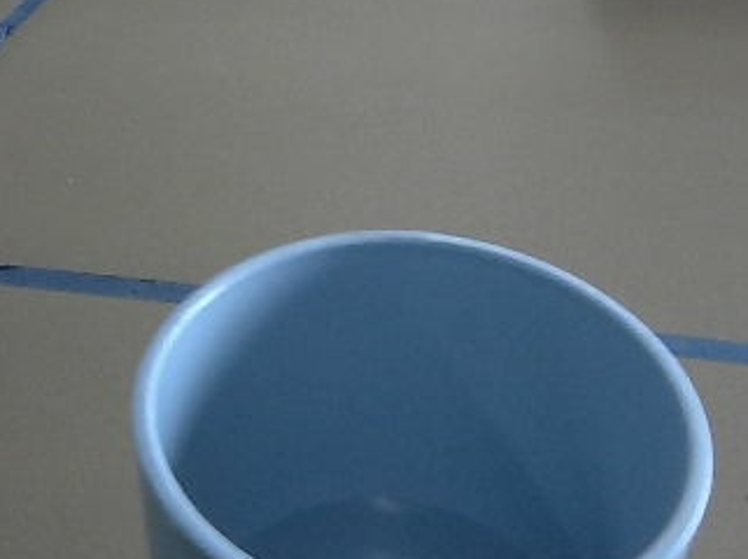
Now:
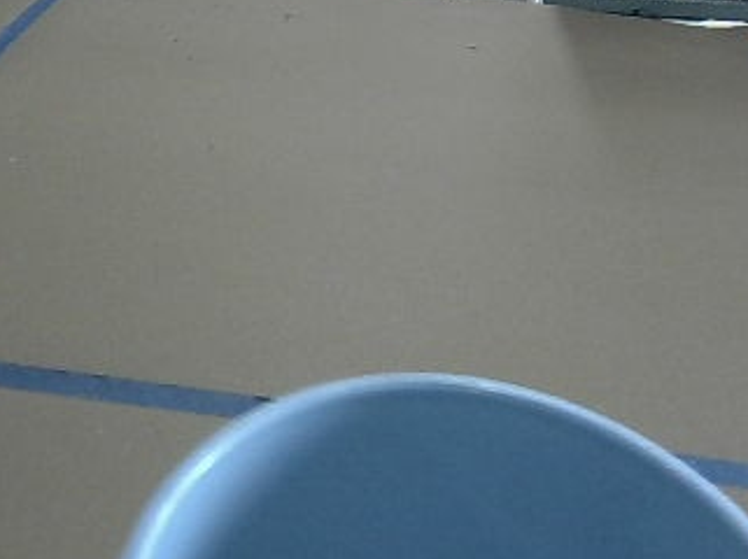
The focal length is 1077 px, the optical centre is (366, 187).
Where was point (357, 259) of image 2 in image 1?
[378, 174]
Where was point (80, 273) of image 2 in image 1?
[126, 193]
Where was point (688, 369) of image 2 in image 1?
[684, 262]
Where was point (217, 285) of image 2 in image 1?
[250, 200]
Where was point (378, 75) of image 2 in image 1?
[399, 7]
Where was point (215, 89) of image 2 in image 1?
[245, 26]
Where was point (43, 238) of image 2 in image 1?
[91, 164]
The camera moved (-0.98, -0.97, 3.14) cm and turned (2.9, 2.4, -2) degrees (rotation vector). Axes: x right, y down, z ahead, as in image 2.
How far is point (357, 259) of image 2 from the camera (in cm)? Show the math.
Match in image 1: (378, 174)
Lens distortion: small
Without the rotation = (378, 174) rotated by (-2.9, -2.4, 2) degrees = (332, 228)
Disparity in y = 228 - 259 = -31 px
Pixels from centre = 228 - 187 = 41 px
Depth = (focal length × move down - pixels from centre × move ahead) / disparity = (1077 × (-0.97) - 41 × 3.14) / (-31) = (-1044.69 - 128.74) / (-31) = -1173.43 / (-31) = 37.9 cm
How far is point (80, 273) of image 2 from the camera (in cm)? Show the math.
Match in image 1: (126, 193)
Lens distortion: small
Without the rotation = (126, 193) rotated by (-2.9, -2.4, 2) degrees = (77, 239)
Disparity in y = 239 - 273 = -34 px
Pixels from centre = 239 - 187 = 52 px
Depth = (focal length × move down - pixels from centre × move ahead) / disparity = (1077 × (-0.97) - 52 × 3.14) / (-34) = (-1044.69 - 163.28) / (-34) = -1207.97 / (-34) = 35.5 cm
